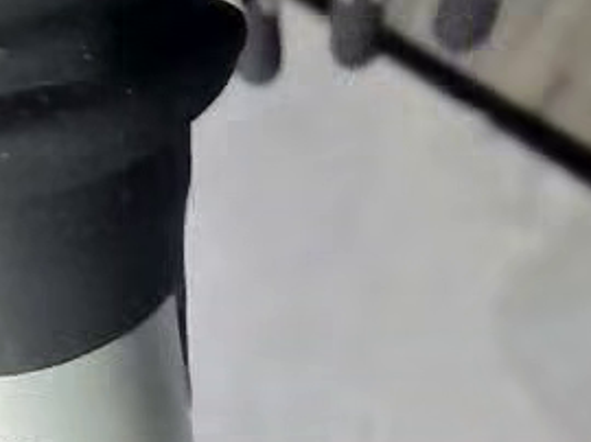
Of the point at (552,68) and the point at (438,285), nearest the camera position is the point at (438,285).
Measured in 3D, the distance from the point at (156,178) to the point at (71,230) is 9mm.
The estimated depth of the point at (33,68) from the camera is 52mm.
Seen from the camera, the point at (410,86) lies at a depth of 742mm.
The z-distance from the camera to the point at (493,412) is 574mm.
